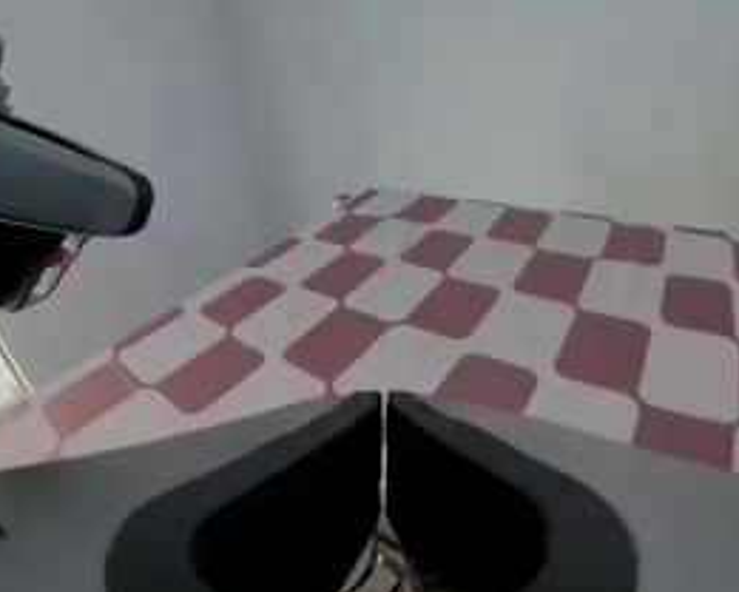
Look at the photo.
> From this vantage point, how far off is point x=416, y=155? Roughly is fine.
1.20 metres from the camera.
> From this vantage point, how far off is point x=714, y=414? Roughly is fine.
0.25 metres from the camera.
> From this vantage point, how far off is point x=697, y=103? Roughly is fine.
0.75 metres from the camera.
